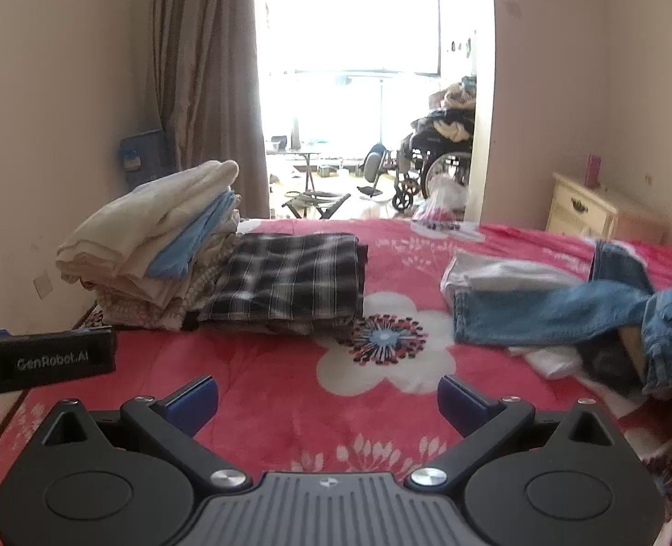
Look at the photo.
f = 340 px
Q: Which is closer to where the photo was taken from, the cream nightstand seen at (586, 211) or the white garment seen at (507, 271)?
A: the white garment
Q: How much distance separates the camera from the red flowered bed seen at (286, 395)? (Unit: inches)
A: approx. 14 inches
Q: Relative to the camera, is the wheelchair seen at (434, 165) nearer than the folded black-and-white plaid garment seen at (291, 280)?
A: no
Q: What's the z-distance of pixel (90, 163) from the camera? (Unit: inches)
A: approx. 50 inches
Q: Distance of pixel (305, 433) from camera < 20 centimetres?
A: no
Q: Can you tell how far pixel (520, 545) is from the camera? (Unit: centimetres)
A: approx. 3 centimetres
